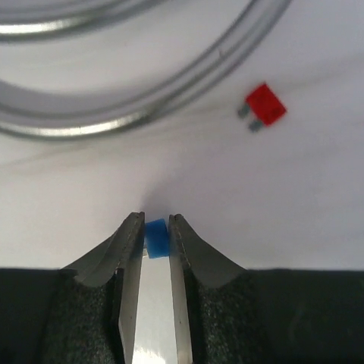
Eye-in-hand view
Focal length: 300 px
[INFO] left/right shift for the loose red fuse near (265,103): 5.4 centimetres right
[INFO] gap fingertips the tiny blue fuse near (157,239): 1.2 centimetres
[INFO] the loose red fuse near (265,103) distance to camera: 13.7 centimetres
